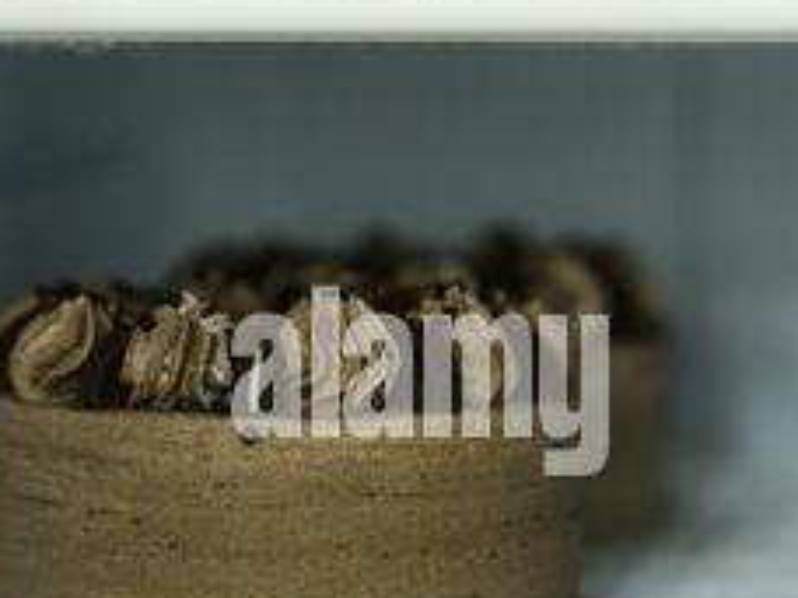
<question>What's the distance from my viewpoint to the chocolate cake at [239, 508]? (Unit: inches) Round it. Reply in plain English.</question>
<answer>From where the picture was taken, the chocolate cake at [239, 508] is about 64 in away.</answer>
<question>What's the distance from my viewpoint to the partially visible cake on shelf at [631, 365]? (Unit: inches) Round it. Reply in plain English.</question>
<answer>From where the picture was taken, the partially visible cake on shelf at [631, 365] is about 76 in away.</answer>
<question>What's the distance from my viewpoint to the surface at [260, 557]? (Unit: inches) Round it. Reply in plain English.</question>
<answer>From where the picture was taken, the surface at [260, 557] is about 64 in away.</answer>
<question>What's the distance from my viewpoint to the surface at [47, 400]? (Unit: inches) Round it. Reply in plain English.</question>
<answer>From where the picture was taken, the surface at [47, 400] is about 66 in away.</answer>
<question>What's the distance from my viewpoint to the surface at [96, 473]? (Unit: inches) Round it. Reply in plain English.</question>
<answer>From where the picture was taken, the surface at [96, 473] is about 65 in away.</answer>
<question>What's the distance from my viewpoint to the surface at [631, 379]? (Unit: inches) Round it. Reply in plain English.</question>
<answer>From where the picture was taken, the surface at [631, 379] is about 76 in away.</answer>
